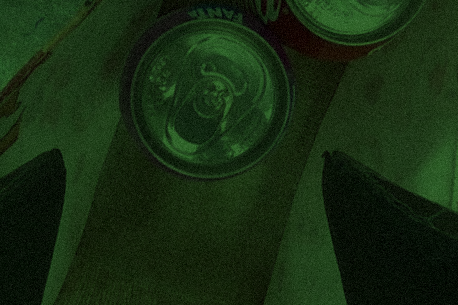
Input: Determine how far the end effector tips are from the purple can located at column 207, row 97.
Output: 28 millimeters
